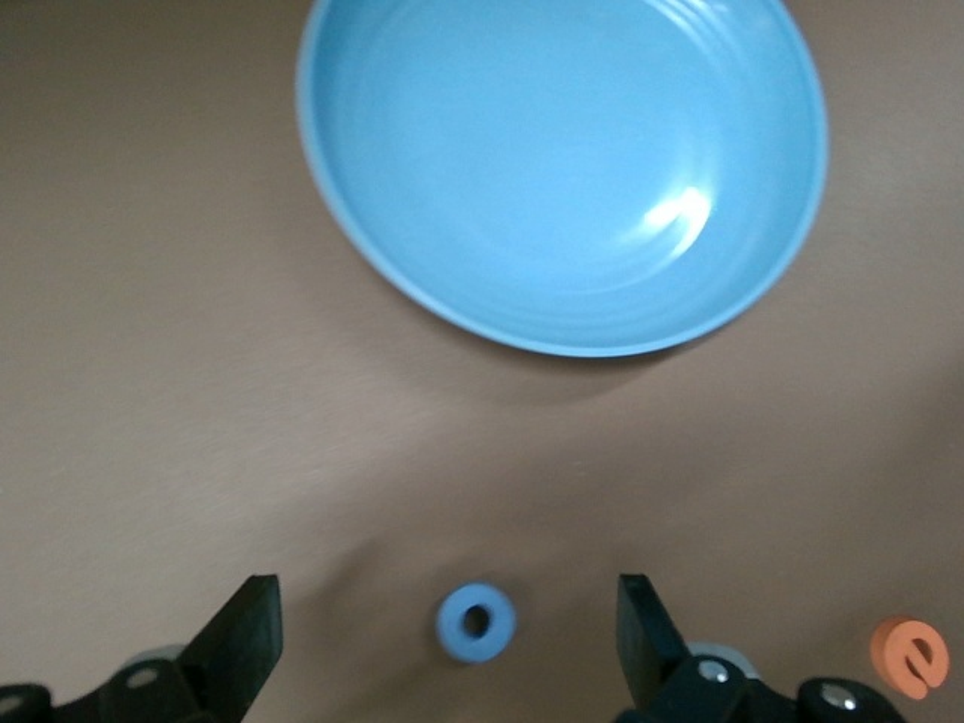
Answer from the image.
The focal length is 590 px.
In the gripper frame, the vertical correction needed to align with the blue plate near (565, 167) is 14 cm up.
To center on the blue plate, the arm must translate right.
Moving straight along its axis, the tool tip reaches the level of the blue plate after 8 cm.
